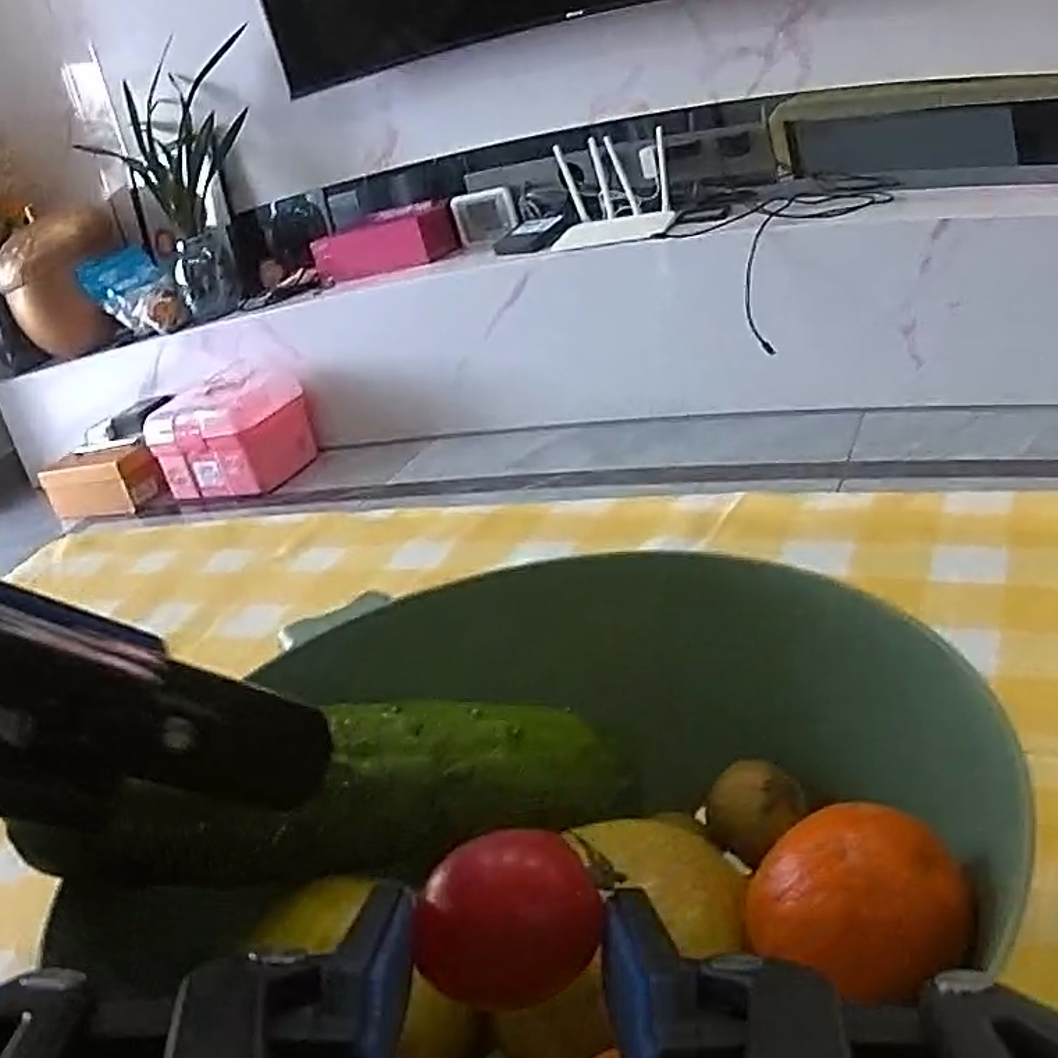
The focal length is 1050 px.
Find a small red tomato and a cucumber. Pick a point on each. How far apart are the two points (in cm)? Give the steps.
Small red tomato: pixel (506, 930), depth ≈ 13.7 cm
Cucumber: pixel (421, 780), depth ≈ 22.9 cm
Gap in the image plane ≈ 2.2 cm
Depth gap = 22.9 − 13.7 = 9.2 cm
Distance = √(gap in the image plane² + depth gap²) = √(2.2² + 9.2²) = 9.5 cm
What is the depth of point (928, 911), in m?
0.168
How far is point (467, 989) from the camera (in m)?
0.139
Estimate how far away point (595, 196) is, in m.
1.727
